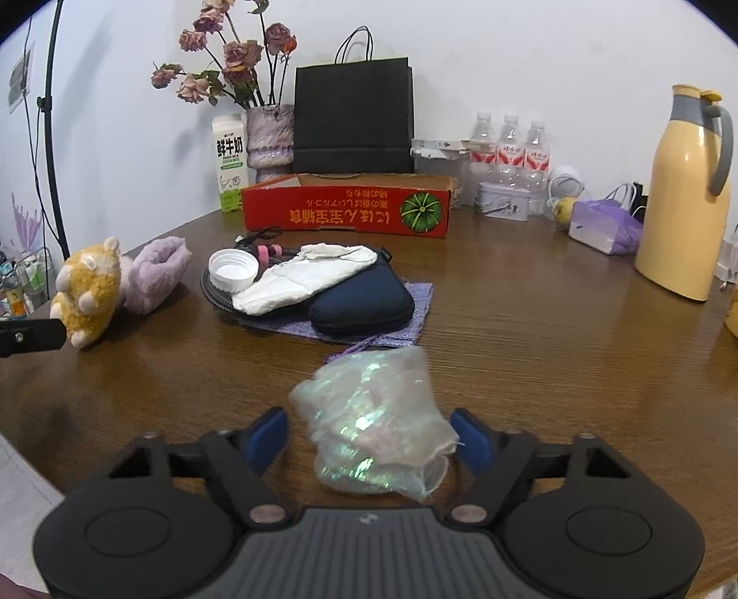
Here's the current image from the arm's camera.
[request] Quick one: the point at (261, 73) nearer the lens than the point at (496, 76)? (yes/no)
[reply] No.
[request] Which is farther out, the point at (527, 292) or the point at (329, 179)?
[reply] It would be the point at (329, 179).
[request] Tell me the distance between the camera and the point at (237, 414). Use m. Roughly is fine.
[reply] Close to 0.18 m.
[request] The point at (616, 188) — depth, in m? Roughly is fine.
[reply] Looks like 0.61 m.
[request] Estimate the true distance between the point at (616, 188) and the point at (329, 179). Use m. Roughly is fine.
[reply] About 0.68 m apart.
[request] Work out how far the point at (602, 176) is from the camera's viewpoint. Use m. Roughly is fine.
[reply] The point at (602, 176) sits about 0.61 m away.
